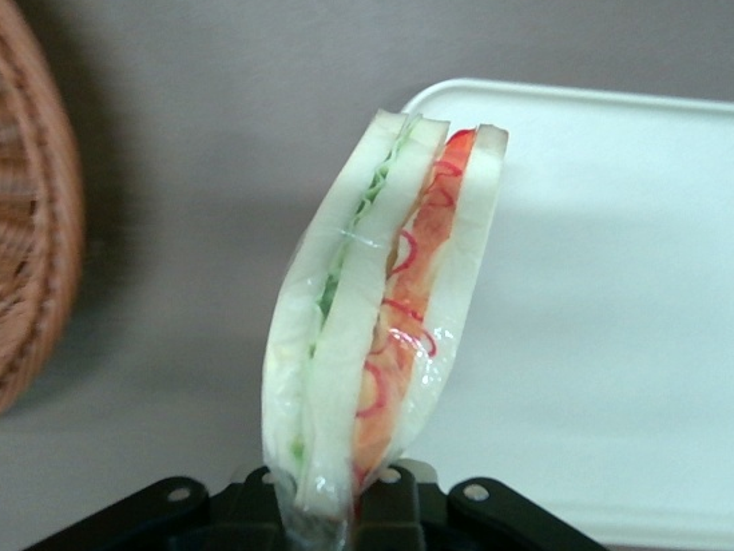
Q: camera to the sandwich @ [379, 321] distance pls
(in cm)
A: roughly 13.1 cm
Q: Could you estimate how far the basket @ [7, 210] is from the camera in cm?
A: roughly 26.9 cm
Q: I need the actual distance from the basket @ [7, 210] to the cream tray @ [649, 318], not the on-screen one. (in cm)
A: roughly 34.9 cm
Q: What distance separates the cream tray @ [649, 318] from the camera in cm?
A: roughly 28.8 cm
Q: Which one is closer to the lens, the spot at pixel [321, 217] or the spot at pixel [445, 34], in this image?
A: the spot at pixel [321, 217]
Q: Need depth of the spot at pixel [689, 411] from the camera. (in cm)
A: roughly 30.5 cm
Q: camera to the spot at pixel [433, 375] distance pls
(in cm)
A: roughly 12.8 cm
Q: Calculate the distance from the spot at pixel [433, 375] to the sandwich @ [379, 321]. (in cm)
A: roughly 1.9 cm
